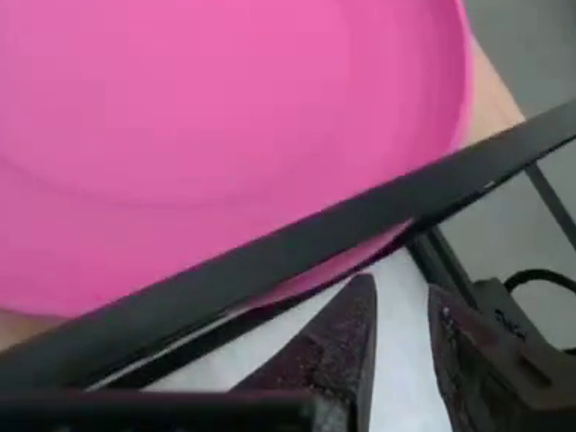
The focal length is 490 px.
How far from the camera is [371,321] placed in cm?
8.4

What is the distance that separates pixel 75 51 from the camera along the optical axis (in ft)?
0.440

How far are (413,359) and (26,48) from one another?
10.08 inches

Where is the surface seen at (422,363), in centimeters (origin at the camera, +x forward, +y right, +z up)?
(29.6, 8.4, -9.2)

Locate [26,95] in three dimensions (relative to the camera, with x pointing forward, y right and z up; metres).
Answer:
(0.127, -0.064, 0.030)

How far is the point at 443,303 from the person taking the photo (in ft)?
0.287

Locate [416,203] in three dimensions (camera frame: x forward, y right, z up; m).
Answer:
(0.119, 0.032, 0.003)

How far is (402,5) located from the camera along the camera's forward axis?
173 millimetres

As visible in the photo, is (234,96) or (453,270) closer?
(234,96)

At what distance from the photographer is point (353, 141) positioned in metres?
0.145

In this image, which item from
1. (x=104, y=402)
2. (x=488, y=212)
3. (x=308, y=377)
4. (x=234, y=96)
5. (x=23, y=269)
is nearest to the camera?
(x=104, y=402)

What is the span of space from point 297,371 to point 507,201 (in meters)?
1.478

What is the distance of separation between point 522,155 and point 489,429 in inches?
3.94

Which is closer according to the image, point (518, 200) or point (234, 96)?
point (234, 96)

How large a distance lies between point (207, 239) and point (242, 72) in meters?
0.056

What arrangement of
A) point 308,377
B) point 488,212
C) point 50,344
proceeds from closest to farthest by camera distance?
1. point 308,377
2. point 50,344
3. point 488,212

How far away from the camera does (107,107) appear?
0.430 ft

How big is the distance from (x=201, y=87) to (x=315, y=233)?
60mm

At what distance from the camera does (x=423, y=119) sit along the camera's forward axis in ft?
0.488

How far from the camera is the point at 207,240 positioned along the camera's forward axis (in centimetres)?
12.1

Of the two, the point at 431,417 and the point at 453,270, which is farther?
the point at 453,270

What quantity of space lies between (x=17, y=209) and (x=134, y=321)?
0.052m

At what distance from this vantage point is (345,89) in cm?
15.5
